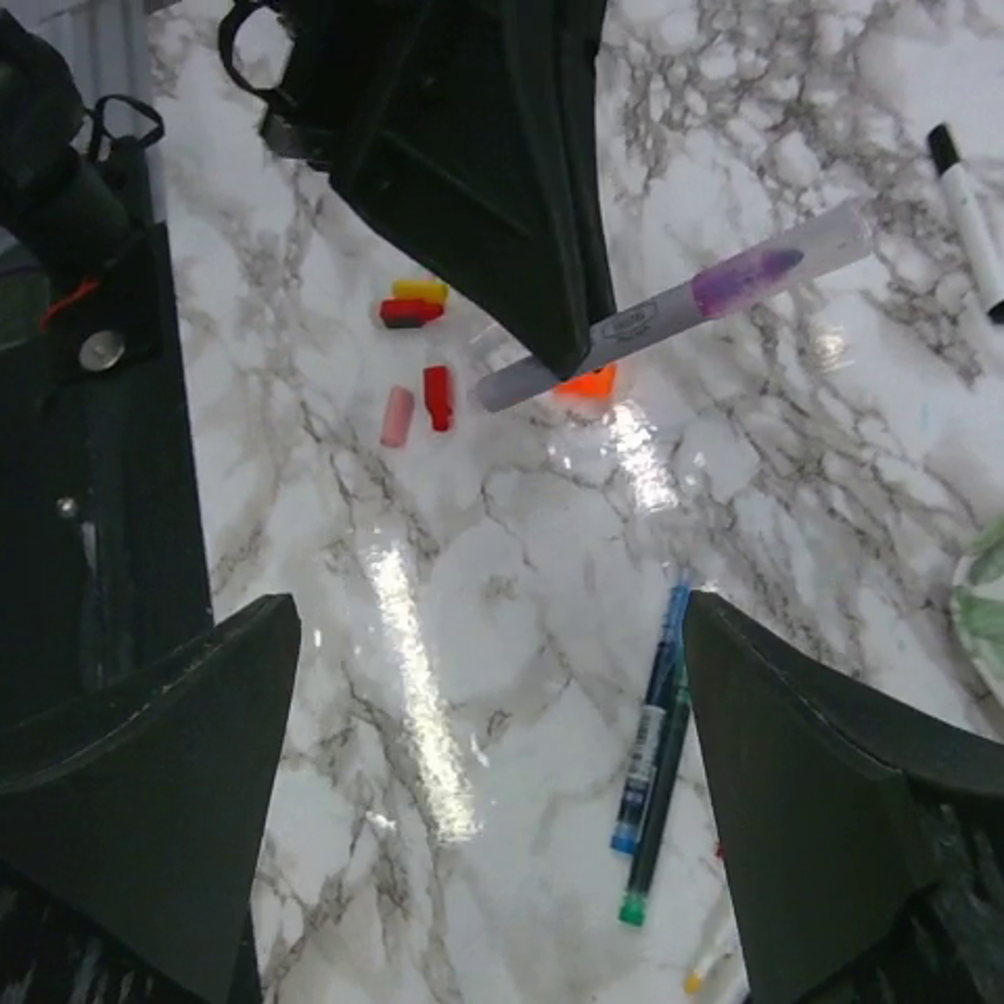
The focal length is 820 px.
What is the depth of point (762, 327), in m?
0.408
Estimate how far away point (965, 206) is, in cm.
40.1
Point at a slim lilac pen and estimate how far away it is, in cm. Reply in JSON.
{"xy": [835, 239], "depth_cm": 17.2}
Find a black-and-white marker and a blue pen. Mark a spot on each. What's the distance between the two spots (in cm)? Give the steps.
Black-and-white marker: pixel (988, 270), depth ~ 38.4 cm
Blue pen: pixel (657, 699), depth ~ 33.6 cm
Offset across the image ~ 25.1 cm
Depth offset = 38.4 - 33.6 = 4.8 cm
Straight-line distance = sqrt(offset across the image**2 + depth offset**2) = sqrt(25.1**2 + 4.8**2) = 25.6 cm
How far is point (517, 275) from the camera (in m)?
0.217
